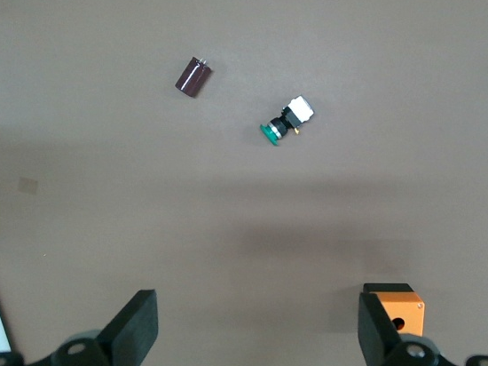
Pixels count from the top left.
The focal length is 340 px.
Question: How far would I have to move to get from the orange box seen at (401, 312) to the green-capped switch seen at (287, 122) in a straight line? In m, please. Digits only.
Answer: 0.327

Question: How long do you think the dark purple cylinder is? In m, please. Digits only.
Answer: 0.055

